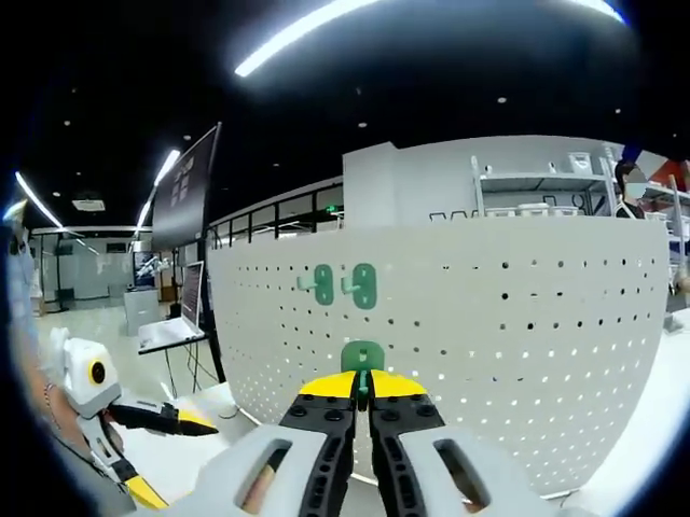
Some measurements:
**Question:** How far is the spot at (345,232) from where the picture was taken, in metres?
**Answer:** about 0.231 metres

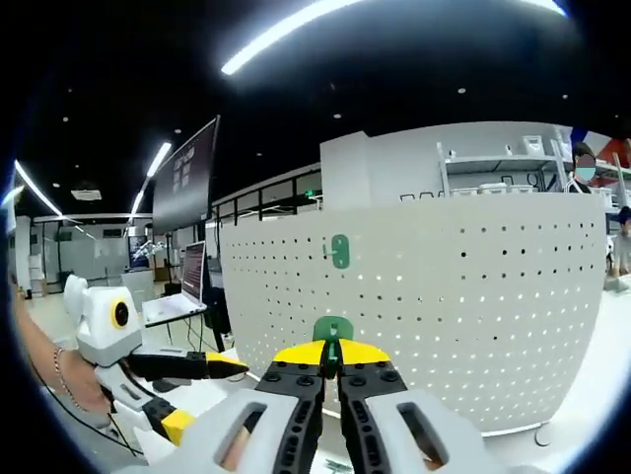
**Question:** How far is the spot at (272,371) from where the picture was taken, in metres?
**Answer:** about 0.067 metres

